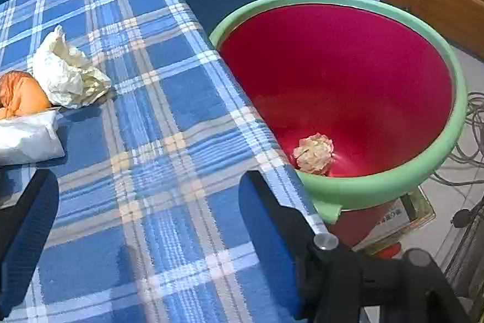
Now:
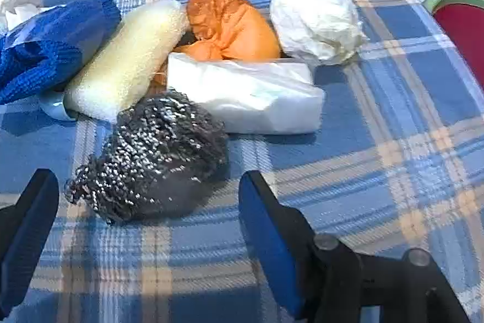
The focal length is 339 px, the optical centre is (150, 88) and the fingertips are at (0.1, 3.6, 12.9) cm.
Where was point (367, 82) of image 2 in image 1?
[116, 111]
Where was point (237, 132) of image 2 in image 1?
[18, 163]
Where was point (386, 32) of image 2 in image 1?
[147, 66]
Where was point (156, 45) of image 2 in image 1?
out of view
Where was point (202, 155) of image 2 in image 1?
out of view
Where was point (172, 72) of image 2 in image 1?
out of view
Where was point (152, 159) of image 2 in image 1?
out of view
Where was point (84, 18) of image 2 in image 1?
out of view
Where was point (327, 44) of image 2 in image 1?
[63, 94]
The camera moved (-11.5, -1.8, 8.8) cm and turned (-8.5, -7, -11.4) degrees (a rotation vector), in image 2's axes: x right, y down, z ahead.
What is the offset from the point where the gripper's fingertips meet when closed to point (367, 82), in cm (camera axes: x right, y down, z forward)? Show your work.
In image 1: (116, 111)
Lens distortion: too large to triangulate
Depth by eye: about 16.0 cm
Right of the camera: about 12.0 cm
Down from the camera: about -0.3 cm
From the fingertips = (right, down, depth) - fingertips = (12.0, -0.3, 16.0) - (0.1, 3.6, 12.9) = (11.9, -3.9, 3.1) cm
If I closed now, would that point be between the fingertips? no
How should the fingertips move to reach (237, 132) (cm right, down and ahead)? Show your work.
In image 1: (18, 163)
Lens distortion: too large to triangulate
Depth by eye: about 15.3 cm
Right of the camera = (x - centre x) * depth / focal length = (237 - 150) * 15.3 / 339 = 3.9 cm
Down from the camera = (y - centre y) * depth / focal length = (132 - 88) * 15.3 / 339 = 2.0 cm
From the fingertips = (right, down, depth) - fingertips = (3.9, 2.0, 15.3) - (0.1, 3.6, 12.9) = (3.8, -1.6, 2.4) cm
If I closed now, would that point be between the fingertips? no
